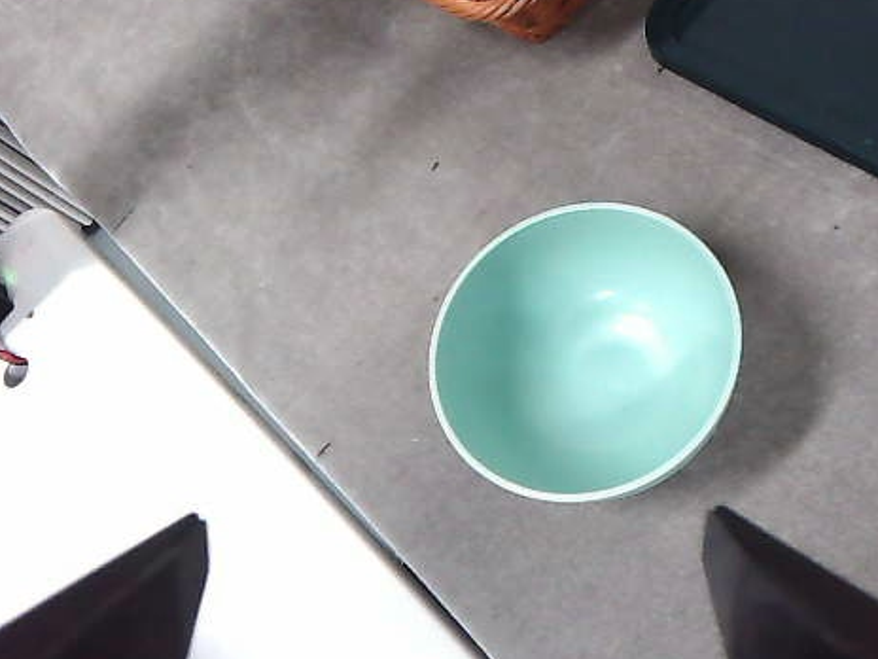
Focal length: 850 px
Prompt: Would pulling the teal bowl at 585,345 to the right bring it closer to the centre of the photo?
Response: no

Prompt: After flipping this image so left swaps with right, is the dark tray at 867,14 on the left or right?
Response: left

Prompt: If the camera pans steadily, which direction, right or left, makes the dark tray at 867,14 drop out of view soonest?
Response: left

